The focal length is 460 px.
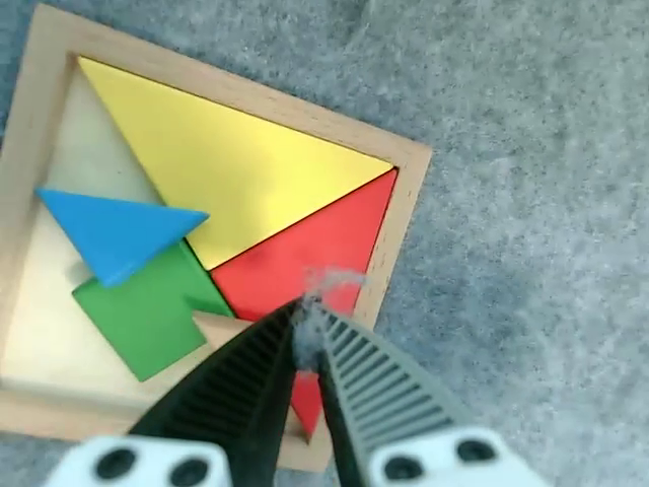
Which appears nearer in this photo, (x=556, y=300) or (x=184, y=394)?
(x=184, y=394)

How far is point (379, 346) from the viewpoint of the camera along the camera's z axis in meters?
0.107

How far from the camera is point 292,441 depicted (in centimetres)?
16.0

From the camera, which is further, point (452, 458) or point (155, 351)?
point (155, 351)

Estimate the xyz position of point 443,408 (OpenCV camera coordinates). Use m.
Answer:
(0.022, 0.031, 0.086)

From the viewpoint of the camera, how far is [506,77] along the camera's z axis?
16.4 cm

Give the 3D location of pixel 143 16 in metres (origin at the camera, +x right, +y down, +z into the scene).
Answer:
(-0.053, -0.066, 0.135)

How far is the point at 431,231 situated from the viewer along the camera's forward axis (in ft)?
0.550

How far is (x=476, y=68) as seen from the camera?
0.529ft

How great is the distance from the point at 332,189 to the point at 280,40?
0.162ft

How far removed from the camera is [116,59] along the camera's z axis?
127mm

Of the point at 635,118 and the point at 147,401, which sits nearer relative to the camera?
the point at 147,401

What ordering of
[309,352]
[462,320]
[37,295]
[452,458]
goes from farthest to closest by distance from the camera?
[462,320] > [37,295] > [309,352] > [452,458]

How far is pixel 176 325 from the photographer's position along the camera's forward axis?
14.2 cm

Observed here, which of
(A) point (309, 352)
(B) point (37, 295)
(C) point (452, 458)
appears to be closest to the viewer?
(C) point (452, 458)

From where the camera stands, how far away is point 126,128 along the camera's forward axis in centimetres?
13.0

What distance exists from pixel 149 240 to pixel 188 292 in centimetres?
2.1

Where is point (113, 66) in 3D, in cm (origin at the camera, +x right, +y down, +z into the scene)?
(-5.9, -4.9, 12.8)

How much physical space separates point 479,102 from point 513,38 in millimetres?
26

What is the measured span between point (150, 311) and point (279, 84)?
82 millimetres

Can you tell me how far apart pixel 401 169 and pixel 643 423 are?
170 mm

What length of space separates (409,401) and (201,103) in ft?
0.325

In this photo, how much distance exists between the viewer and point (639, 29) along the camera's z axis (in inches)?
6.84
